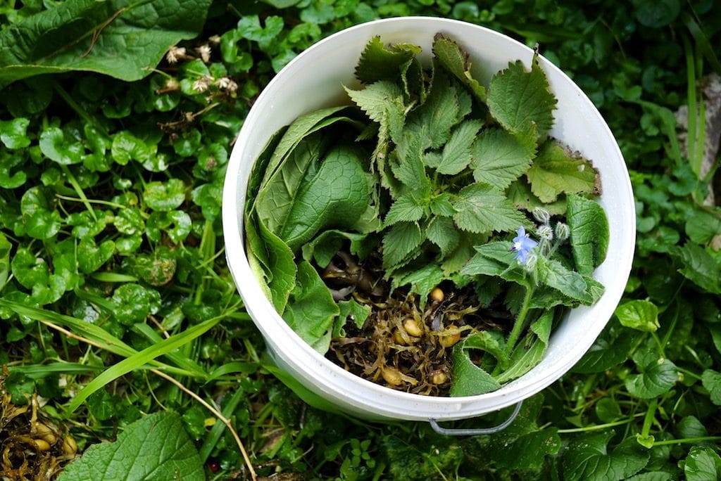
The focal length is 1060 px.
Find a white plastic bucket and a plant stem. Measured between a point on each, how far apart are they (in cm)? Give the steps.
White plastic bucket: pixel (327, 91), depth ~ 80.5 cm
Plant stem: pixel (519, 322), depth ~ 76.6 cm
Offset across the image ~ 22.3 cm
Depth offset = 80.5 - 76.6 = 3.9 cm
Straight-line distance = sqrt(offset across the image**2 + depth offset**2) = sqrt(22.3**2 + 3.9**2) = 22.6 cm
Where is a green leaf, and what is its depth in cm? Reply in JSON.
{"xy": [328, 198], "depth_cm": 77.6}
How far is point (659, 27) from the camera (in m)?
0.937
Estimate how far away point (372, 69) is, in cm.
78.4
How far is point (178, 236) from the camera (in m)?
0.863
